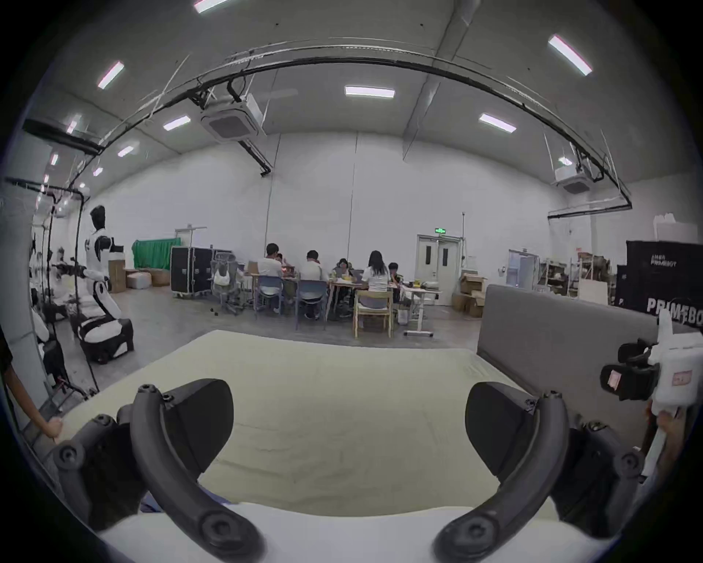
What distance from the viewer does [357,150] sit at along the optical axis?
5859mm

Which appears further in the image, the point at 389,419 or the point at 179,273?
the point at 179,273

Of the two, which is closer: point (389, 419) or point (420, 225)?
point (389, 419)

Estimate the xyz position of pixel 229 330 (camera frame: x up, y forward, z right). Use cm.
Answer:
(-72.1, 273.5, -184.1)

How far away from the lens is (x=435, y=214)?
605.8cm

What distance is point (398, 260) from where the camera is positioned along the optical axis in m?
6.168

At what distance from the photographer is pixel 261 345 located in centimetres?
127.5

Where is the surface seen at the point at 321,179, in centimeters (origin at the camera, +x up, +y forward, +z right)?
(321.2, 593.5, -94.3)

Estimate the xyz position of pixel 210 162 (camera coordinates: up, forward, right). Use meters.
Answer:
(4.488, 5.778, -5.304)

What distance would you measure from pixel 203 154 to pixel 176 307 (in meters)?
6.289

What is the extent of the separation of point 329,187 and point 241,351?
5880mm

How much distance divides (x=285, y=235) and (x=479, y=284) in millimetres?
6172

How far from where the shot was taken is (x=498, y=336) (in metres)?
1.107

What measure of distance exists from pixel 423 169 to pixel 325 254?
4255mm

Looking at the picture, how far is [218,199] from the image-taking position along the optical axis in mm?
5935

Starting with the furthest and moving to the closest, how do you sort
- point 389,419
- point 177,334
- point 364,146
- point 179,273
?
point 364,146
point 179,273
point 177,334
point 389,419

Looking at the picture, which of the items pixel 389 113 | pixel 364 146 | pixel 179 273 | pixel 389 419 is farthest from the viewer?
pixel 364 146

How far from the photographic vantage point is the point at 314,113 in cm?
474.6

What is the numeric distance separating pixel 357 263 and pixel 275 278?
3167mm

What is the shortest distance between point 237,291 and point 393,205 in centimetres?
491.3

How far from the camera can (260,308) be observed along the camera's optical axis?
426.7cm

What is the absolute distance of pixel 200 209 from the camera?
234.43 inches
